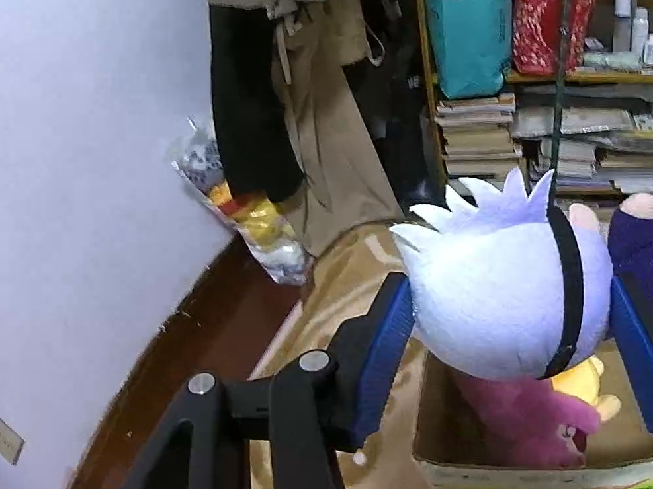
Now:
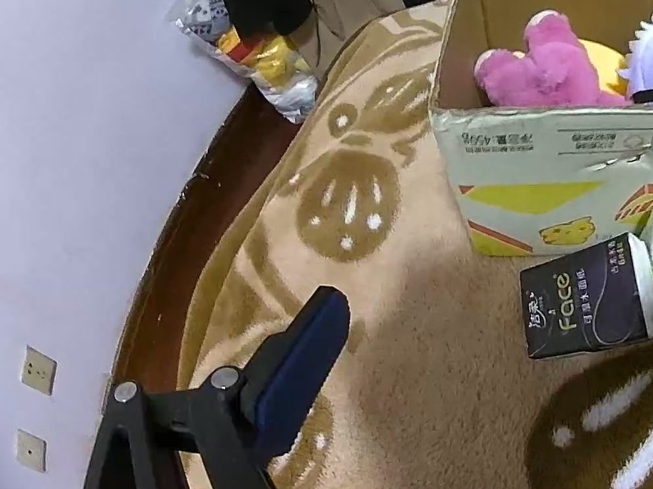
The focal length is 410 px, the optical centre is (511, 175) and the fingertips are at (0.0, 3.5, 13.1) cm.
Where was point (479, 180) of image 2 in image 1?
[448, 485]
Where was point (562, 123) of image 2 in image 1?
[510, 473]
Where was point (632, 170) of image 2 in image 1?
[567, 485]
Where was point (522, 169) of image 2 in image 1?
[482, 485]
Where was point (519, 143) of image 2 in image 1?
[478, 478]
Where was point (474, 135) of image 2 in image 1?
[444, 472]
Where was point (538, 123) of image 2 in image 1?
[493, 473]
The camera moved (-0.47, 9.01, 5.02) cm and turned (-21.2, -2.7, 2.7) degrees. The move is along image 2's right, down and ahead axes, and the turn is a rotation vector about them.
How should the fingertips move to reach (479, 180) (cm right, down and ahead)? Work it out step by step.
In image 1: (448, 485)
Lens distortion: too large to triangulate
Depth ~ 16.7 cm
Right of the camera = (x - centre x) * depth / focal length = (479 - 511) * 16.7 / 410 = -1.3 cm
Down from the camera = (y - centre y) * depth / focal length = (180 - 175) * 16.7 / 410 = 0.2 cm
Offset = (right, down, depth) - fingertips = (-1.3, 0.2, 16.7) - (0.0, 3.5, 13.1) = (-1.3, -3.3, 3.6) cm
Between the fingers? no
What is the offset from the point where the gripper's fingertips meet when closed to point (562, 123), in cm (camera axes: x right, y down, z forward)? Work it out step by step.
In image 1: (510, 473)
Lens distortion: too large to triangulate
Depth ~ 13.7 cm
Right of the camera = (x - centre x) * depth / focal length = (562 - 511) * 13.7 / 410 = 1.7 cm
Down from the camera = (y - centre y) * depth / focal length = (123 - 175) * 13.7 / 410 = -1.7 cm
Offset = (right, down, depth) - fingertips = (1.7, -1.7, 13.7) - (0.0, 3.5, 13.1) = (1.7, -5.2, 0.6) cm
Between the fingers? no
